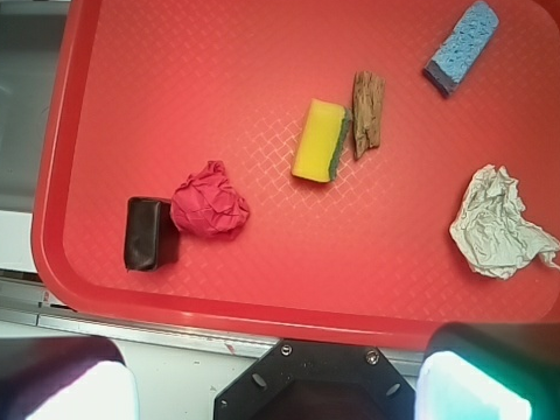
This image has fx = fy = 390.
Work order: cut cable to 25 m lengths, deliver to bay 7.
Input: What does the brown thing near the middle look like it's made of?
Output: Wood or bark
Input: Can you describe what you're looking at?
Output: I see a red tray holding a yellow sponge, a blue sponge, a brown piece of wood or bark, a black block and two crumpled pieces, one pinkish red and one white.
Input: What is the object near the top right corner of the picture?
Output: A blue sponge
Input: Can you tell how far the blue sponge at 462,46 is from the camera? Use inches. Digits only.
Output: 11.0
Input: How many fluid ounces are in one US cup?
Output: 8 fluid ounces
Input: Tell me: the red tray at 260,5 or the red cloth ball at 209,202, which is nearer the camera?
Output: red cloth ball
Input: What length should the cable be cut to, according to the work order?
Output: The cable should be cut to 25 m lengths.
